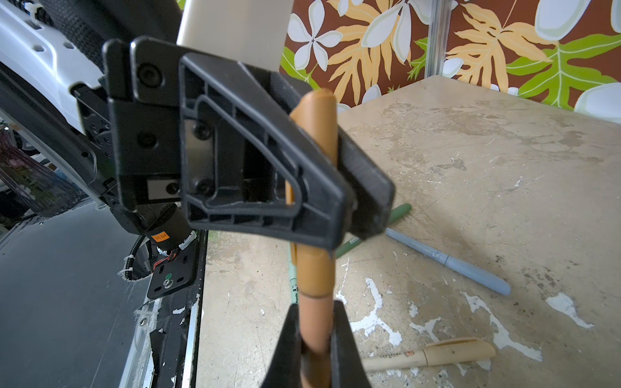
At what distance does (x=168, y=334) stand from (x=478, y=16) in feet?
2.852

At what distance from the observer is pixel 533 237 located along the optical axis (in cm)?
26.2

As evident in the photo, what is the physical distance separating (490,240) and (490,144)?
206mm

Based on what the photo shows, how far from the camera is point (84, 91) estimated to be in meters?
0.174

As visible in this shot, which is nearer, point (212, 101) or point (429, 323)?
point (212, 101)

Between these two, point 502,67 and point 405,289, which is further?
point 502,67

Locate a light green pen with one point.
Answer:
(291, 268)

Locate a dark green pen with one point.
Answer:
[398,213]

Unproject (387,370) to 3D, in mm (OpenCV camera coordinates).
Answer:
(75, 160, 209)

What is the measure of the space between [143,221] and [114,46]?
308 mm

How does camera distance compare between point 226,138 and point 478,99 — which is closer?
point 226,138

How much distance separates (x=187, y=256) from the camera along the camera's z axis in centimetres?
36.4

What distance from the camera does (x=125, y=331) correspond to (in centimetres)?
30.4

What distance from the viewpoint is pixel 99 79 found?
7.11 inches

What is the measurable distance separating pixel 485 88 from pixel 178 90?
26.97 inches

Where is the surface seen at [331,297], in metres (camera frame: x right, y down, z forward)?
(0.007, 0.033, 0.073)

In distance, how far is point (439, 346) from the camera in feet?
0.686

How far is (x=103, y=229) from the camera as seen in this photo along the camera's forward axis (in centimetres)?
50.0

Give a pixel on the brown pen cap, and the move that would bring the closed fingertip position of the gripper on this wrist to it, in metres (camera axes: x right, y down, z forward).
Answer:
(315, 268), offset (0.003, -0.029, -0.027)

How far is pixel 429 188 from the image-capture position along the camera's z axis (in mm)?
353
